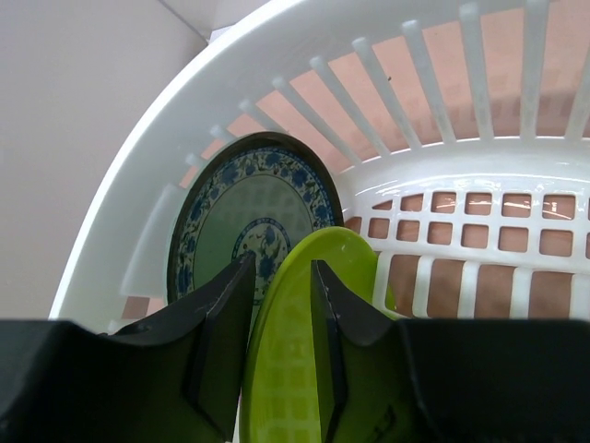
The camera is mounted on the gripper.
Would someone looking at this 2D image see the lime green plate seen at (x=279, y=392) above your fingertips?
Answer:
No.
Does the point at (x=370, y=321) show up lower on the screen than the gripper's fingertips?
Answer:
Yes.
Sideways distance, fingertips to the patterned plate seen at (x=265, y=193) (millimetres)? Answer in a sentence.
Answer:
The left/right gap between the gripper fingers and the patterned plate seen at (x=265, y=193) measures 13 mm left.
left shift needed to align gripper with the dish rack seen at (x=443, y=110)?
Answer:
No
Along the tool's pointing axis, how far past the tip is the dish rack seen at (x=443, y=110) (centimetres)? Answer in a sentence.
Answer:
The remaining forward travel before the fingers are even with the dish rack seen at (x=443, y=110) is 9.4 cm.
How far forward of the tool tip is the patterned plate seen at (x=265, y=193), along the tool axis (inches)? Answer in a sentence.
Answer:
In the gripper's forward direction, the gap from the tips to the patterned plate seen at (x=265, y=193) measures 2.9 in.
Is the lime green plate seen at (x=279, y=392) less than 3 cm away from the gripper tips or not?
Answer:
No
